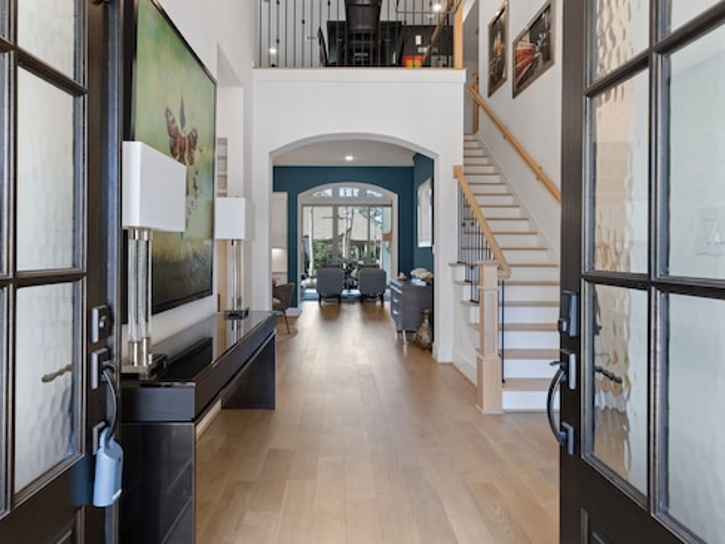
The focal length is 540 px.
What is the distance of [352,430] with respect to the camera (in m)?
3.81

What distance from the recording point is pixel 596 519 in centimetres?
132

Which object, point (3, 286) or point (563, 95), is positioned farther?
point (563, 95)

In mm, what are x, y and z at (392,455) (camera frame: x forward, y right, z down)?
(3349, 184, 1135)

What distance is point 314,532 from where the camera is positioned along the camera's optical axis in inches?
94.0

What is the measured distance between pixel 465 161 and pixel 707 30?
23.7 ft

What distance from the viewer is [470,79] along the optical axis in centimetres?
1107

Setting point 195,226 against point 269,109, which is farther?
point 269,109

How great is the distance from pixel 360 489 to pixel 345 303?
10070 millimetres

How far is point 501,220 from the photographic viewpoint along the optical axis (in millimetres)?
6575

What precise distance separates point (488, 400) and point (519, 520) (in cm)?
180

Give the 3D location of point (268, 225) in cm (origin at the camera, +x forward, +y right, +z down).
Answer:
(599, -107, -53)

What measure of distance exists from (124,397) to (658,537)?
153 centimetres

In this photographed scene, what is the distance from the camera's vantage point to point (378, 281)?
42.0 ft

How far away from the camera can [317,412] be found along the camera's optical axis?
4.23 meters

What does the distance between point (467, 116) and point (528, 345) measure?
677 centimetres

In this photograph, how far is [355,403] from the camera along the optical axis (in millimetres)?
4495

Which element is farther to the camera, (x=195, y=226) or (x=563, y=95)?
(x=195, y=226)

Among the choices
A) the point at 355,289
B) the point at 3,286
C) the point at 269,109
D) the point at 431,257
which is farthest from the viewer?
the point at 355,289

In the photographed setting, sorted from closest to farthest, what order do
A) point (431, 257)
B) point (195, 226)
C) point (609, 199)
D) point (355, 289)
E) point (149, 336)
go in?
point (609, 199)
point (149, 336)
point (195, 226)
point (431, 257)
point (355, 289)

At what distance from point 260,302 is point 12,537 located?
5.01m

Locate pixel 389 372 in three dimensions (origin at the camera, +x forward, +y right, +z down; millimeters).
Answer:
(5703, 283, 1058)

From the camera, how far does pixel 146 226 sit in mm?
1616
